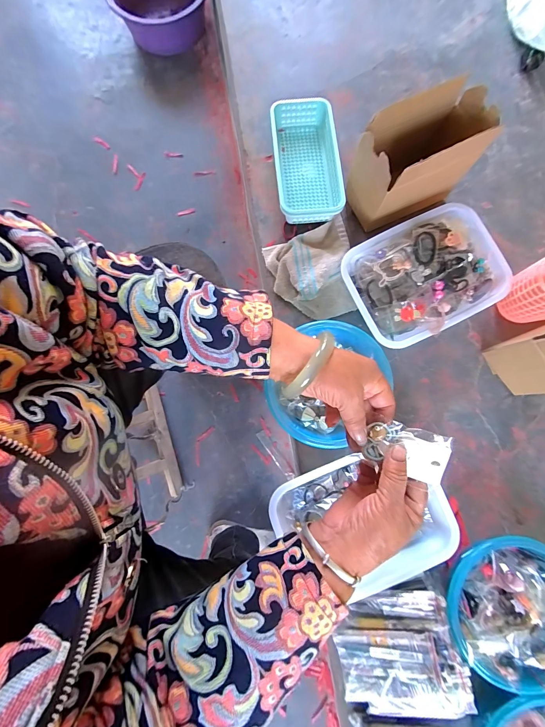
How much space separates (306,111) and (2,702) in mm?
878

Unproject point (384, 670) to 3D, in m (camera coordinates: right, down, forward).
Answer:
(0.170, 0.464, 0.464)

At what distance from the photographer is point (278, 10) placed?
2.379 feet

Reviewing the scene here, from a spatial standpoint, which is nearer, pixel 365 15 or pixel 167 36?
pixel 365 15

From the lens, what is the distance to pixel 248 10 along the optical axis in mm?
728

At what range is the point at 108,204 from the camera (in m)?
0.88

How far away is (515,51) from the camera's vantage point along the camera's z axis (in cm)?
72.2

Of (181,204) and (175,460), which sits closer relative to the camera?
(175,460)

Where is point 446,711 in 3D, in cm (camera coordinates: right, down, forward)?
(25.7, 51.4, 45.3)

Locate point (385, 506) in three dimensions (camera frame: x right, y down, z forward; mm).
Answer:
(99, 125, 269)

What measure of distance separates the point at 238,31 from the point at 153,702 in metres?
1.14

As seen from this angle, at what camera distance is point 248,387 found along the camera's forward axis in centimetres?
80.1

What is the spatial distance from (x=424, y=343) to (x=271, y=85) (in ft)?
2.22

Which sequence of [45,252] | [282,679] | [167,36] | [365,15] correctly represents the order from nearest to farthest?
1. [45,252]
2. [282,679]
3. [365,15]
4. [167,36]

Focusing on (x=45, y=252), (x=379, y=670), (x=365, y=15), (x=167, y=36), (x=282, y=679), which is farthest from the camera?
(x=167, y=36)

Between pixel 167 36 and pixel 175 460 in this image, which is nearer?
pixel 175 460

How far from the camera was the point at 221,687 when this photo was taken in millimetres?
236

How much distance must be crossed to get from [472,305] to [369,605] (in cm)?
56.1

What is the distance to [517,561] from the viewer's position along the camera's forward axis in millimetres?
514

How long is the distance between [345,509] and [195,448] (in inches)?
22.10

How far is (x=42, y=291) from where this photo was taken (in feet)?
0.71

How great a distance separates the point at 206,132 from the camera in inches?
35.07

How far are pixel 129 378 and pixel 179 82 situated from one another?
100.0 centimetres
